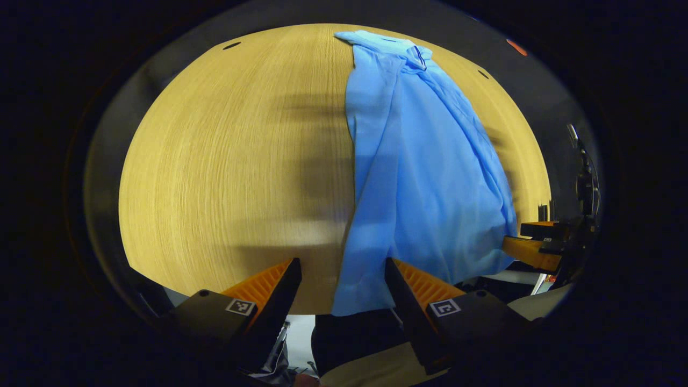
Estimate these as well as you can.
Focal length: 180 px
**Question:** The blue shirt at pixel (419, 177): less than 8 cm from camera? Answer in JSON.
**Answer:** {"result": false}

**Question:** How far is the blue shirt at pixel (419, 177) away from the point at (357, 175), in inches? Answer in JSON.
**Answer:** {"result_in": 3}

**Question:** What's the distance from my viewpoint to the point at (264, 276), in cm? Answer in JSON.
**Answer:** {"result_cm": 10}

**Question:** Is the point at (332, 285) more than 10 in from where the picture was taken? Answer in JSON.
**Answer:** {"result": false}

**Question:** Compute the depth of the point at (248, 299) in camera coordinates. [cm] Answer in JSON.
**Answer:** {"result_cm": 7}

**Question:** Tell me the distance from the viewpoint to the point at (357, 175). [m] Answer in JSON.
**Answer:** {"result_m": 0.16}

